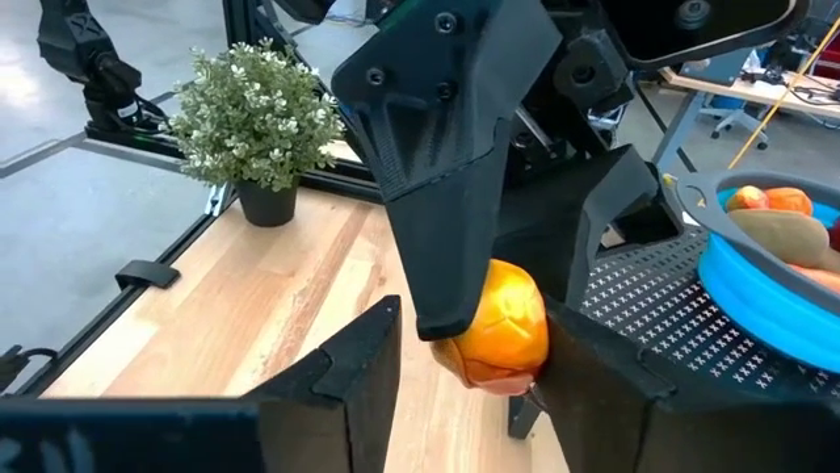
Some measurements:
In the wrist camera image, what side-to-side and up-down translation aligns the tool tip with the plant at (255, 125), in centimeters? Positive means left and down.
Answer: [18, -1]
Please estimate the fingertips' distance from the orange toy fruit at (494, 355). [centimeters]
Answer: 2
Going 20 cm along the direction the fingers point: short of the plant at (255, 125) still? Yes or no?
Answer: Yes
